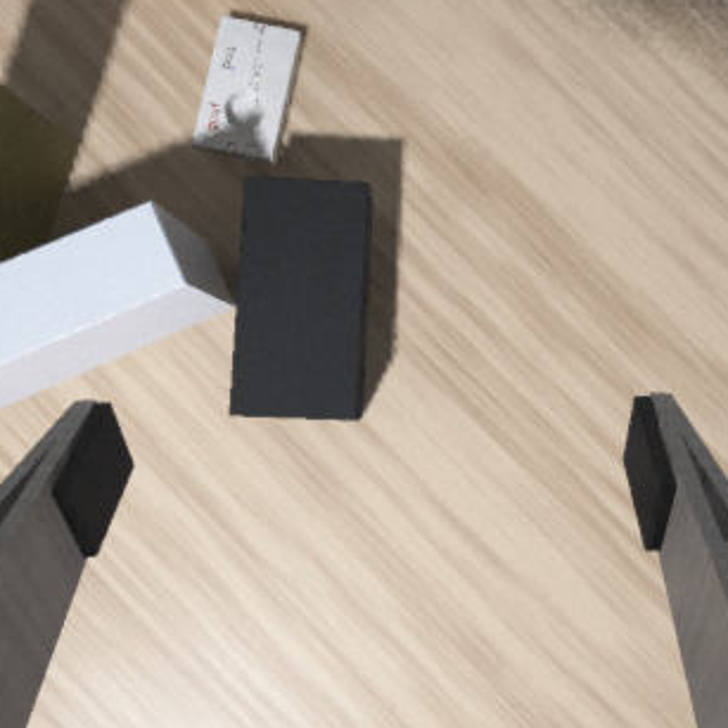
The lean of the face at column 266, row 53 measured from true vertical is 90 deg.
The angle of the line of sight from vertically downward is 4 deg.
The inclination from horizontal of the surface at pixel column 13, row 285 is 0 deg.
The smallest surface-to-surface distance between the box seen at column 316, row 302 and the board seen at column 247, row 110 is 17 millimeters.
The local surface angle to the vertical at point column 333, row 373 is 90 deg.
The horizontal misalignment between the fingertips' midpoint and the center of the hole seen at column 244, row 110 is 153 millimeters.
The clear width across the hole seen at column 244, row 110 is 19 millimeters.
